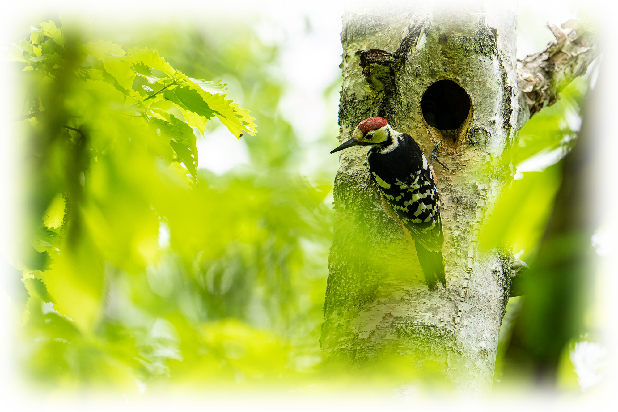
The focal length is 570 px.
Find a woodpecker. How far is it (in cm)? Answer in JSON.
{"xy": [404, 190], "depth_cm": 73.9}
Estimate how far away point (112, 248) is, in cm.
36.9
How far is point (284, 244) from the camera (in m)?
1.02
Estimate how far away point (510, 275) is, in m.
0.65
